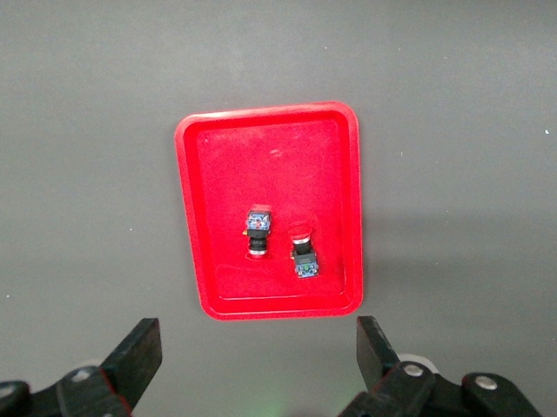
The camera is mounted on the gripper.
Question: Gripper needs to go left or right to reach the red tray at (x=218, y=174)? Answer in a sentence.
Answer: The red tray lies to the gripper's left.

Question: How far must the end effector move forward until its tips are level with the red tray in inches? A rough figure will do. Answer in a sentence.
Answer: Ignoring sideways offset, the red tray is ahead of the fingertips along the tool axis by 15 inches.

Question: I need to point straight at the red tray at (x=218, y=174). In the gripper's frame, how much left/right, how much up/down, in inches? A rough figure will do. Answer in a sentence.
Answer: Aligning the claw with the red tray at (x=218, y=174) in the gripper frame takes 3 inches to the left and 4 inches up.

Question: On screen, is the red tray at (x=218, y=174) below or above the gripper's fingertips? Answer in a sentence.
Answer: The red tray at (x=218, y=174) appears above the gripper's fingertips in the photo.

